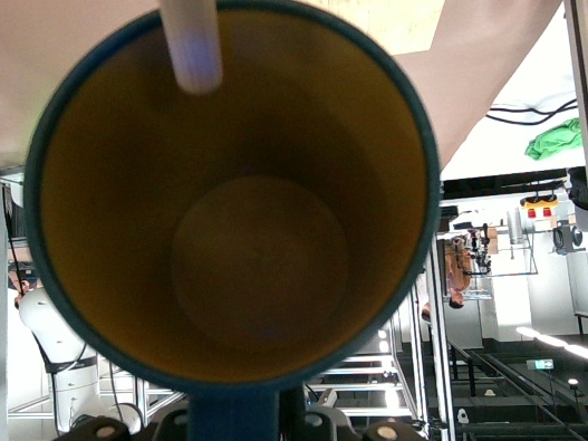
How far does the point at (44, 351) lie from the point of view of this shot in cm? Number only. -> 98.2
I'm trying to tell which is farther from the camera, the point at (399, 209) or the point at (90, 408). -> point at (90, 408)
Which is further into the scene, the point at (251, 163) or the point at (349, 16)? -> point at (349, 16)
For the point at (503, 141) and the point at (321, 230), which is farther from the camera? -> point at (503, 141)
